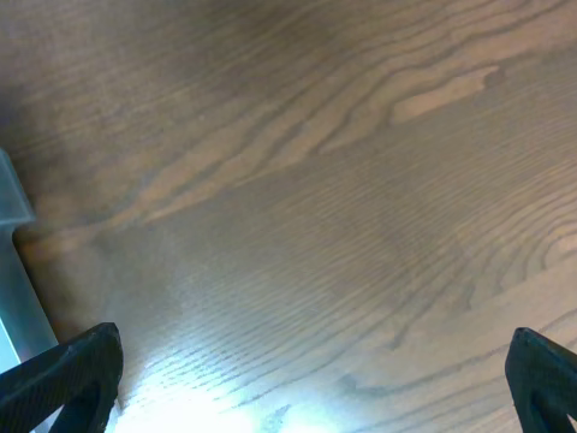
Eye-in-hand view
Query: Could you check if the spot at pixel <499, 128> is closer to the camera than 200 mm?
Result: no
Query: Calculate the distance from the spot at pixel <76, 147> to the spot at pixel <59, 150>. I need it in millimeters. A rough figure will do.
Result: 12
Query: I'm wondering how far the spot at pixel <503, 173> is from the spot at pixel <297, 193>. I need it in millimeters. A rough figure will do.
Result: 195
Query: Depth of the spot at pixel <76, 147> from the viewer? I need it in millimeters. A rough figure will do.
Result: 304
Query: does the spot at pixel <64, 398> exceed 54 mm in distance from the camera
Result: yes
